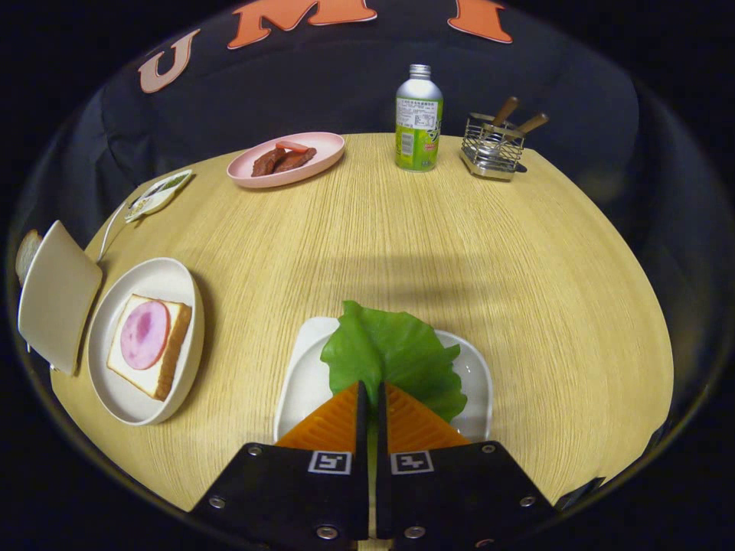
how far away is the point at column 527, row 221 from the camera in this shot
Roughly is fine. Looking through the camera, the point at column 527, row 221 is about 27 centimetres away.
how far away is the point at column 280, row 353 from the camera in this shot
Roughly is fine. Looking through the camera, the point at column 280, row 353 is about 19 centimetres away.
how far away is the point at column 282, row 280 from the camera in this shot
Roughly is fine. Looking through the camera, the point at column 282, row 280 is about 23 centimetres away.
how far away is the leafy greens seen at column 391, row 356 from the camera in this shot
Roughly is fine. Looking through the camera, the leafy greens seen at column 391, row 356 is about 15 centimetres away.
